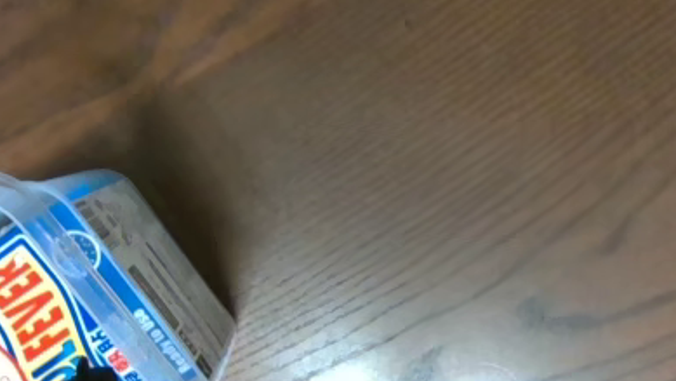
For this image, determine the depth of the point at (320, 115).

27.7 cm

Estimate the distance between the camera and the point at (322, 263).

29.1 cm

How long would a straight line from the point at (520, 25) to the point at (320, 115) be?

10.5 cm

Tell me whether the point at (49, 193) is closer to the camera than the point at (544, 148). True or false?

true

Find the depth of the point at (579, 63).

26.4 cm

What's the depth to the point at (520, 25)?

26.2 cm

